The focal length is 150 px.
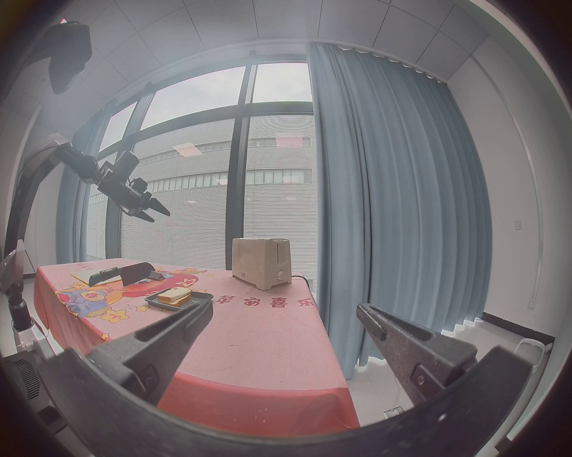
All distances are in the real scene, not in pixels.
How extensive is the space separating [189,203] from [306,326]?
119.8 centimetres

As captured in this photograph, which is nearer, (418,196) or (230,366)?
(230,366)

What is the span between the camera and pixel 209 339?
8.18 inches

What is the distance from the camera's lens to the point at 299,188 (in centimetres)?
102.0

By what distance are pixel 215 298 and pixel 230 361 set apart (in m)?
0.242

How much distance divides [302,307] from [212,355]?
0.744 feet

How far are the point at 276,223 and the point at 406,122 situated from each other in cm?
126.0

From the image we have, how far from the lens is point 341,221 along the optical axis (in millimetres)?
789

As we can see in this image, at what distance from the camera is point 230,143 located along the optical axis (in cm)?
106.8

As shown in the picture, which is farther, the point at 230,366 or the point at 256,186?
the point at 256,186

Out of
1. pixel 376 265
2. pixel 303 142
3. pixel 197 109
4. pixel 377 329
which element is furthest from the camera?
pixel 197 109

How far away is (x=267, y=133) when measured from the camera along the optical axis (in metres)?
1.044

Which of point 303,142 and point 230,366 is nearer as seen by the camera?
point 230,366

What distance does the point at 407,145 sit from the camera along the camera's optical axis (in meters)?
0.844

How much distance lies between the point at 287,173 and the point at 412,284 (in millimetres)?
1134

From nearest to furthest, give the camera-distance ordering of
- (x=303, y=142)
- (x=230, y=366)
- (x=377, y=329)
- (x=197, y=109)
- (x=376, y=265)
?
1. (x=377, y=329)
2. (x=230, y=366)
3. (x=376, y=265)
4. (x=303, y=142)
5. (x=197, y=109)

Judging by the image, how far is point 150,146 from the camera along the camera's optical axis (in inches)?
45.80

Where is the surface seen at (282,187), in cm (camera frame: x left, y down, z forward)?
(1.3, -27.9, 102.7)

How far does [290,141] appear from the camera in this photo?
1.033 m

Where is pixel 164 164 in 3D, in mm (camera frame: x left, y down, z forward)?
(1091, -591, 1134)

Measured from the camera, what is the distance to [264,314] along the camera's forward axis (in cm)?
31.1

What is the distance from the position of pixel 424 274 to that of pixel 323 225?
31.59 inches

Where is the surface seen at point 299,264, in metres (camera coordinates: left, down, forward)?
(-0.096, 0.238, 1.017)
